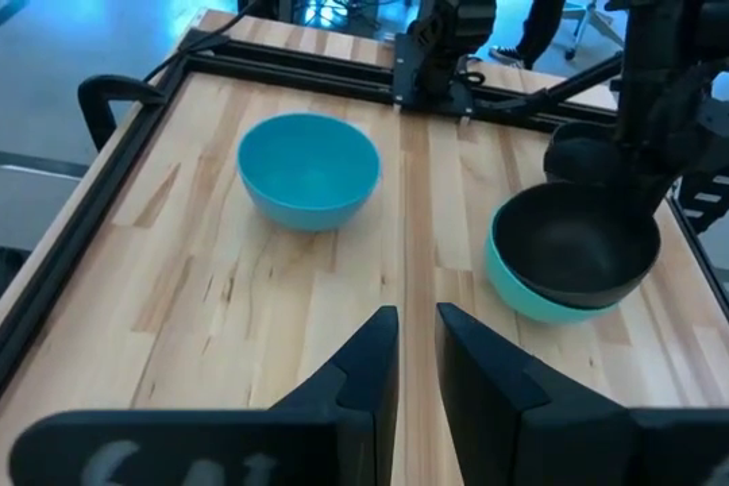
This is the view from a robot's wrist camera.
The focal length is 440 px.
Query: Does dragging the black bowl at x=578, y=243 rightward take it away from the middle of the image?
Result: yes
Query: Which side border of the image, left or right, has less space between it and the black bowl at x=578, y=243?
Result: right
